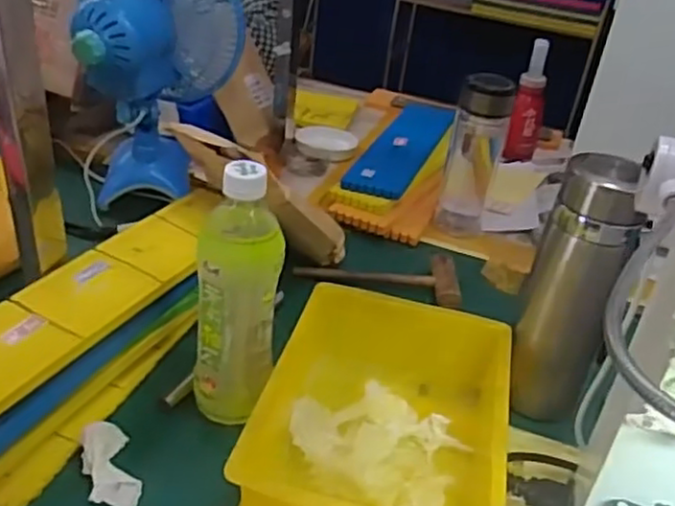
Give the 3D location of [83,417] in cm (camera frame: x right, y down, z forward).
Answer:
(-19.9, 12.9, 54.2)

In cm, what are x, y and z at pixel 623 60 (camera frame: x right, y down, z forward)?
(33.5, -22.5, 80.7)

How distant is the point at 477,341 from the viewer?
2.001 feet

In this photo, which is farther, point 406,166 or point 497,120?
point 406,166

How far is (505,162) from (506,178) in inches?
1.21

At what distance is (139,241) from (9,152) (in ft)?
0.476

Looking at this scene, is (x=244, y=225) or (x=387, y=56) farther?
(x=387, y=56)

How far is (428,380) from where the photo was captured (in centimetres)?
60.8

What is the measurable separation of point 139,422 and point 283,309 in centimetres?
20.6

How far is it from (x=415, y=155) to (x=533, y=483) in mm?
562

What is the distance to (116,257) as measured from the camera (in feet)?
1.969

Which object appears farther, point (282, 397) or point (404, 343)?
point (404, 343)

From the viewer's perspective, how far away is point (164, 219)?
2.173 feet

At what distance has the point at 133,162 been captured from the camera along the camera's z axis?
0.842 meters

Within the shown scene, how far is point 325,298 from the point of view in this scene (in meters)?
0.598

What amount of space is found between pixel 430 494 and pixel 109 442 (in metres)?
0.243

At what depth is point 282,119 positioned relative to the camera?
100.0cm

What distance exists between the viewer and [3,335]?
0.498 metres

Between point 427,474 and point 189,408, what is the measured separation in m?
0.206

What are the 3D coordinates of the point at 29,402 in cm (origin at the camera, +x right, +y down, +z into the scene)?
(-21.4, 10.4, 47.9)

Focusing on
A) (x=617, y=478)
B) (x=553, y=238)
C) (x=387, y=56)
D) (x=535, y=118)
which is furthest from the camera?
(x=387, y=56)

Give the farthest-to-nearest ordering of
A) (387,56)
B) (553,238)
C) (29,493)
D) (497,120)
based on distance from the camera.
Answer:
(387,56)
(497,120)
(553,238)
(29,493)

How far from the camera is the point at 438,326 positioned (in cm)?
60.4
